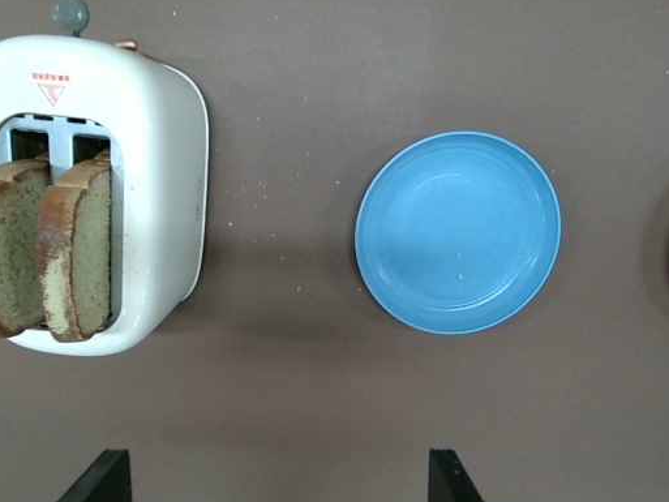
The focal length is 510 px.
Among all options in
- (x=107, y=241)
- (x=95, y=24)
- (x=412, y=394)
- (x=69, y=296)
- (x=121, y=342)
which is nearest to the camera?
(x=69, y=296)

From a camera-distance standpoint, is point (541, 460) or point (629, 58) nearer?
point (629, 58)

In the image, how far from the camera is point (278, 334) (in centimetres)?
53.0

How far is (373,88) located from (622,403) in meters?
0.435

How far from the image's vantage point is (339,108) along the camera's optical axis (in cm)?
48.6

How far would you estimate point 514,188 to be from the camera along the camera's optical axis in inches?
19.68

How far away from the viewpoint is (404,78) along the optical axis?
1.584ft

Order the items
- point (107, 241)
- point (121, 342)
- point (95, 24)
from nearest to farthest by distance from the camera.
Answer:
point (107, 241), point (121, 342), point (95, 24)

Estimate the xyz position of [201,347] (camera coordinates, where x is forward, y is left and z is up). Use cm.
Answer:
(52.9, 14.2, -10.3)

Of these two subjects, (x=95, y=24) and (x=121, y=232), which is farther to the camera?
(x=95, y=24)

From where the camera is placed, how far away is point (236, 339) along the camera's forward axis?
529 mm

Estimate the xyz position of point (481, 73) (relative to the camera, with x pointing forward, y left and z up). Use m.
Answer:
(0.485, -0.138, 0.166)

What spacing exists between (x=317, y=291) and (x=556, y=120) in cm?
28.5

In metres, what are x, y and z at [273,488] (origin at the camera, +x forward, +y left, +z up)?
(0.568, 0.071, -0.273)

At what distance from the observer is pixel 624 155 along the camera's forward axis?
1.659 ft

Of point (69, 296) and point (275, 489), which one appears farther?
point (275, 489)

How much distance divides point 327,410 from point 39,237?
369mm

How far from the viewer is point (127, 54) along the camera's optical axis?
1.102 feet

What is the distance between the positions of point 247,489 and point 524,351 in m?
0.348

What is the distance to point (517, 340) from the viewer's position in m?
0.541

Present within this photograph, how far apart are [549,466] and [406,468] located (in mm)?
164

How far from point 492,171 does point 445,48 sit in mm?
123

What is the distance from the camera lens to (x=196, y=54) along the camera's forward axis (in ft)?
1.541
